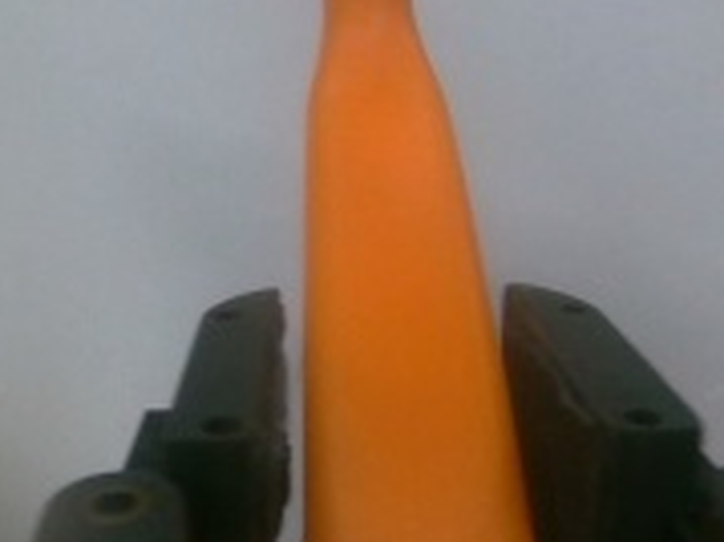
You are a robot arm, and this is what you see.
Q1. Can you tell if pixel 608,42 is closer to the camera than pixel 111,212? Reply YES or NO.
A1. NO.

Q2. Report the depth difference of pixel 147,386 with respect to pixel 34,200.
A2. -1.7 inches.

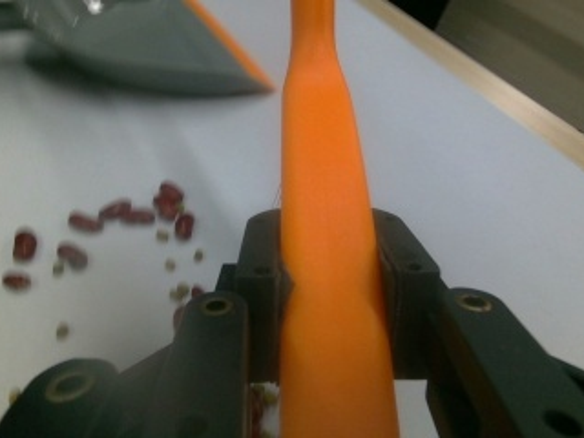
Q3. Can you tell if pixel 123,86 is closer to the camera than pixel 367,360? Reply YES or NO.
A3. NO.

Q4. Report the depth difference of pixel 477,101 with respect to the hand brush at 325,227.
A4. 10.2 inches.

